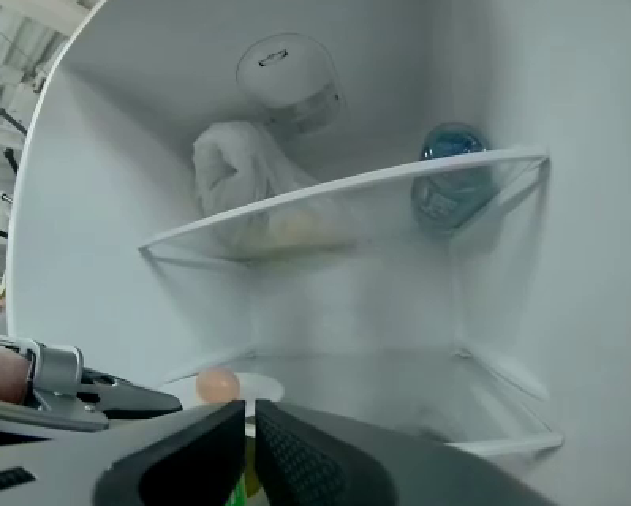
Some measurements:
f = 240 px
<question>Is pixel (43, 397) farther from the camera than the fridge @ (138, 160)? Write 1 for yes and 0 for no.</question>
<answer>0</answer>
